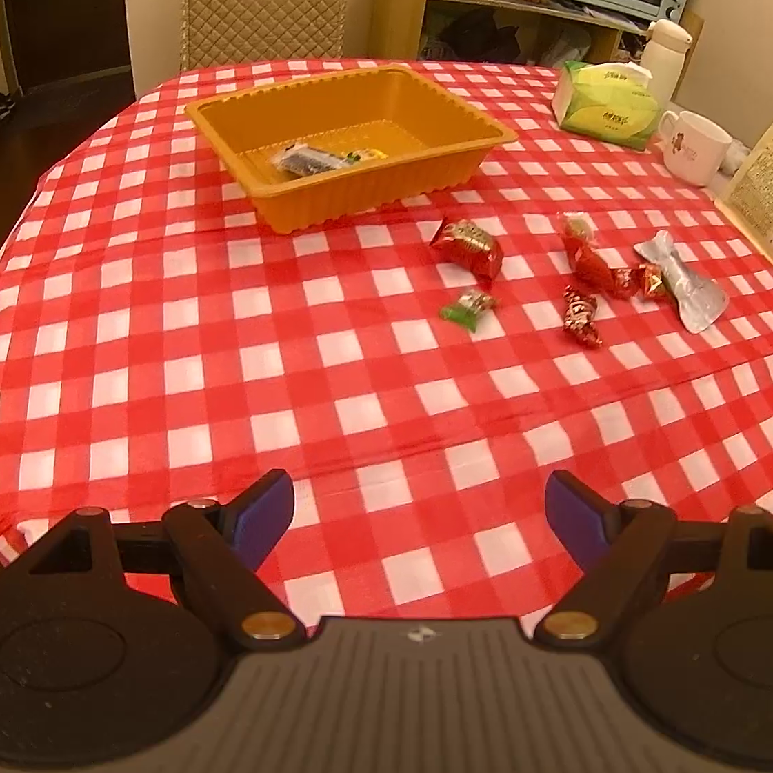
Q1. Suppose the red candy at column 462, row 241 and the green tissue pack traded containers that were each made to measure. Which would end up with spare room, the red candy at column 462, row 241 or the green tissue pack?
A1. the red candy

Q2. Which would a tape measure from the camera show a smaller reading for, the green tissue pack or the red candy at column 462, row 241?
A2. the red candy

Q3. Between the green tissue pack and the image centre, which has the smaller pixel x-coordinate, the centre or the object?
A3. the centre

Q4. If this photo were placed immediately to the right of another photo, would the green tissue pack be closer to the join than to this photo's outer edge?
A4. no

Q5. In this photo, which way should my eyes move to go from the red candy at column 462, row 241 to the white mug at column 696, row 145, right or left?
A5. right

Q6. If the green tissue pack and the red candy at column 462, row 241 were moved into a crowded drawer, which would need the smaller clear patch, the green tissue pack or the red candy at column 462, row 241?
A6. the red candy

